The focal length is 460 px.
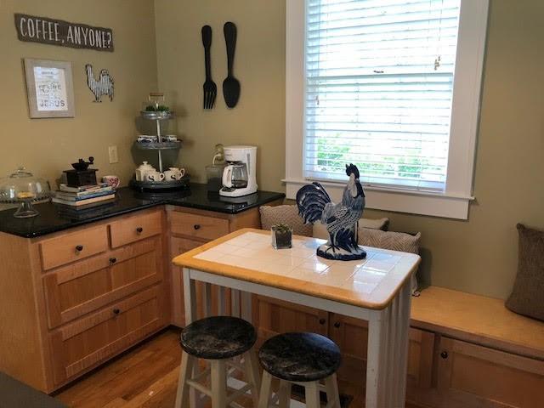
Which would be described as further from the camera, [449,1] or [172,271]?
[172,271]

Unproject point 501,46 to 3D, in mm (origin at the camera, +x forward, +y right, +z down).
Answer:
(2127, 1067, -734)

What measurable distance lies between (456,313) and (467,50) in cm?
125

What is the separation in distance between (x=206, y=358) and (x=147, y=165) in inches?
67.2

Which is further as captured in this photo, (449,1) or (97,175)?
(97,175)

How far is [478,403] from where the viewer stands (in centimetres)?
204

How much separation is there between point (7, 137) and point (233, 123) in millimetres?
1315

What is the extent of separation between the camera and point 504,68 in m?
2.14

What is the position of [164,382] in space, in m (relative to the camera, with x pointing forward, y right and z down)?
(2.39, -0.56, 0.93)

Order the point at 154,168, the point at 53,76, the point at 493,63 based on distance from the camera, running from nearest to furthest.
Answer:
the point at 493,63 → the point at 53,76 → the point at 154,168

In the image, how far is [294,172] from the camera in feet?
9.31

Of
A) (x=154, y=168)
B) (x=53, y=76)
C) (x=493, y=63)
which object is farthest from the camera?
(x=154, y=168)

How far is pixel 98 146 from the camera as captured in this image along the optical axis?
293cm

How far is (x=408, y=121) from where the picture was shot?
241cm

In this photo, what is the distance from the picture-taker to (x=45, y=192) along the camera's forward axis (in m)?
2.39

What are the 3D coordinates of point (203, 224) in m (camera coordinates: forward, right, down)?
(2.58, -0.39, 0.12)

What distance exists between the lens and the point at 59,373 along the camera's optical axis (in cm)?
224

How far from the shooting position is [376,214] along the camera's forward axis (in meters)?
2.61

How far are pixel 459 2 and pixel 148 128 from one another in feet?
6.94

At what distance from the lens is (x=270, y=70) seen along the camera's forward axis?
9.26 feet

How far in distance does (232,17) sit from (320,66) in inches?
28.1

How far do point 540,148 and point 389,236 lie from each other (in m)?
0.80

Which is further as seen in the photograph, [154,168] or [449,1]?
[154,168]
